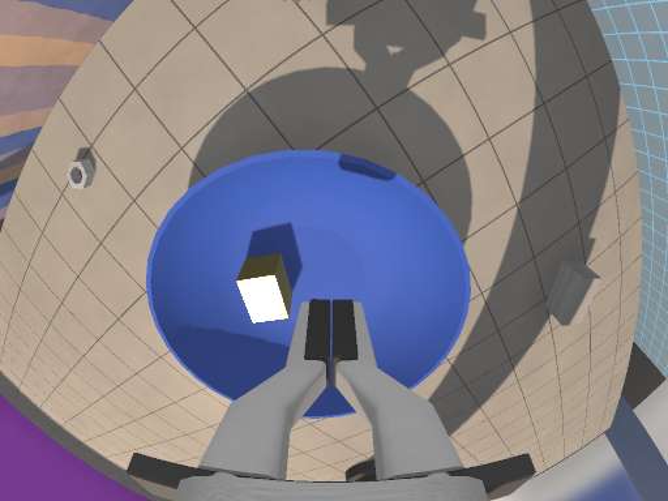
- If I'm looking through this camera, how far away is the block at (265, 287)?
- 17.2 cm
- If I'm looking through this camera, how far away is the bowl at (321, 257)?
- 19.7 cm
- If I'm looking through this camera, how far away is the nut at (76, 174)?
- 15.9 cm
